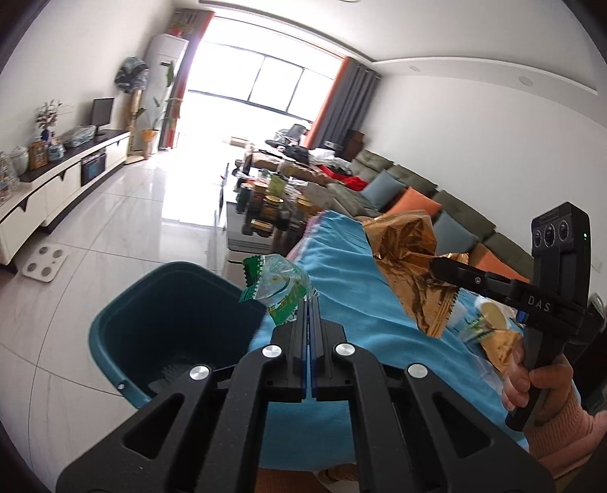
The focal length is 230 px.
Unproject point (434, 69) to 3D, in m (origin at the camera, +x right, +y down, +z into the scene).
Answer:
(1.618, -2.217, 2.001)

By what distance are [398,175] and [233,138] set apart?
3.378 meters

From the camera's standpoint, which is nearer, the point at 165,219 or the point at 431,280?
the point at 431,280

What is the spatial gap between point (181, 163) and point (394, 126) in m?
2.898

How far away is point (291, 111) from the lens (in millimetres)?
4290

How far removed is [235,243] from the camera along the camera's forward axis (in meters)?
0.853

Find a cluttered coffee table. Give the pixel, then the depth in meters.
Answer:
(266, 212), 1.068 meters

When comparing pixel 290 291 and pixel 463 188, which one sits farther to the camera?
pixel 463 188

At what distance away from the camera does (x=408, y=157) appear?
2.504m

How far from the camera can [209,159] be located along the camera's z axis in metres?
3.017

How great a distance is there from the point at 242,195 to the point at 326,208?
44.8 cm

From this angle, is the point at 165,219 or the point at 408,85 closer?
the point at 165,219

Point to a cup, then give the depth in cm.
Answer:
(494, 314), 32.6 cm

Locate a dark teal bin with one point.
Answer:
[171,326]

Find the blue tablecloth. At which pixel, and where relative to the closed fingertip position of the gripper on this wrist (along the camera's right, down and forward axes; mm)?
[353, 288], offset (62, 25, 171)

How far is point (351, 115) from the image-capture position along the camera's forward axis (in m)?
3.325

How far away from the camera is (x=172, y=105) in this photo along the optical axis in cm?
242.8

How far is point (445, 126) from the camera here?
203.2cm

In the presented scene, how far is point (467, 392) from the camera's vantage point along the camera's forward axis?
191 millimetres

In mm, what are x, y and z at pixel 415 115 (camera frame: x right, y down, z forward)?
(1400, -1661, 2449)

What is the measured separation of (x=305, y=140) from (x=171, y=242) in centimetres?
287.7
